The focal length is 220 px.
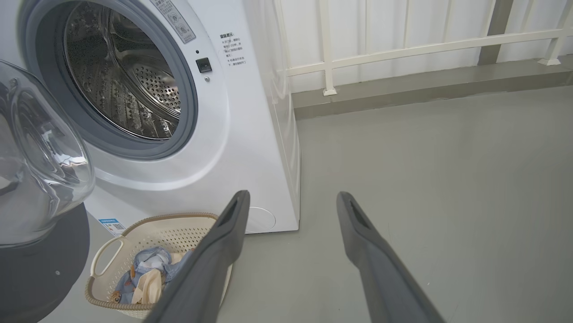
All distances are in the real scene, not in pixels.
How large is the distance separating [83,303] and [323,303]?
0.631 metres

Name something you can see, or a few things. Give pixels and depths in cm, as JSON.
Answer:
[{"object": "basket", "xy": [147, 222], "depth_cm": 58.0}]

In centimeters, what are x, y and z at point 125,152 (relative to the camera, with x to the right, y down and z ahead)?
(-35.2, -1.8, 48.7)

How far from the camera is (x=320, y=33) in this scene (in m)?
1.062

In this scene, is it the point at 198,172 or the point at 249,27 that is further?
the point at 198,172

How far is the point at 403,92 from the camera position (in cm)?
105.9

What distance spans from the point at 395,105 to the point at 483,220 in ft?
2.319

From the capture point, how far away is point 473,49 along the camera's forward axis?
109.4 centimetres

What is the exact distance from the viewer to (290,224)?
575mm

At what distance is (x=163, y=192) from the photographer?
53.7cm

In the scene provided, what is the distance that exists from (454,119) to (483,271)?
68.4cm

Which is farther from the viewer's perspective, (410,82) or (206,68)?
(410,82)

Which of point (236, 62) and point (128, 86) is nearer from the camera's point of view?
point (236, 62)

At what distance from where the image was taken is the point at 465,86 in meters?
1.010

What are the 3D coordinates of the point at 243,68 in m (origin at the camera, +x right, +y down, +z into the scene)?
(-0.065, -0.148, 0.355)

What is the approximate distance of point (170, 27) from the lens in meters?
0.340

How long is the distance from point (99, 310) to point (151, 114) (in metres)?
0.519

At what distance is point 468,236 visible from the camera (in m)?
0.503
